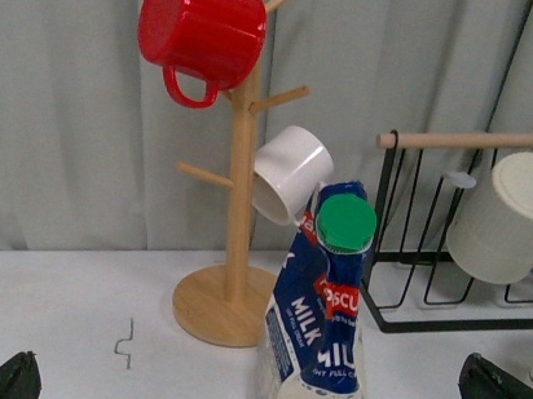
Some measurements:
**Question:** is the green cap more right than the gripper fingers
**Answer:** Yes.

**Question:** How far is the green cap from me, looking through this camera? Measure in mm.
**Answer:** 266

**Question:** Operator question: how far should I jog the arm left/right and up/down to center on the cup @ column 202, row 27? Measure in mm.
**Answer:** 2 to the left, 26 up

